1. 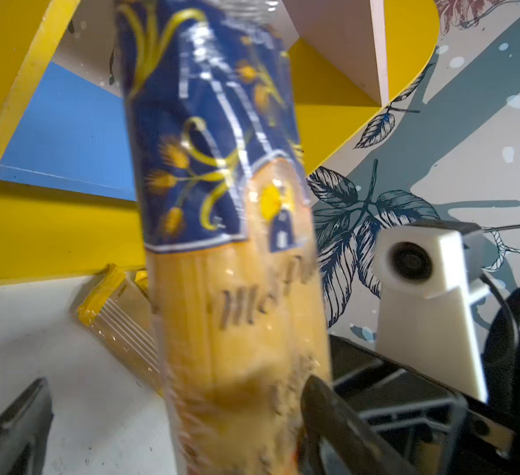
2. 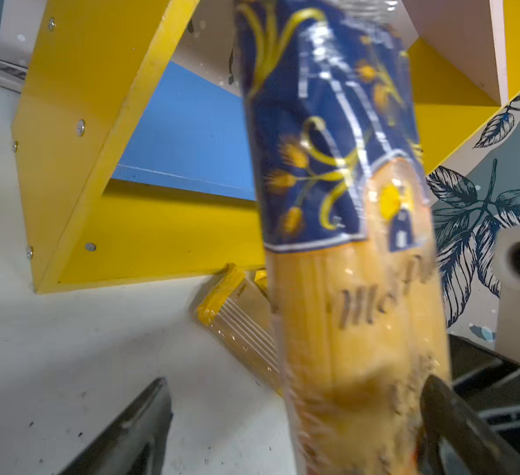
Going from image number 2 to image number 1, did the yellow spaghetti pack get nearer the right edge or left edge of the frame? Left edge
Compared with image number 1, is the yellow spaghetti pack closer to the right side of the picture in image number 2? Yes
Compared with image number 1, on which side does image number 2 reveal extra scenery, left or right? Left
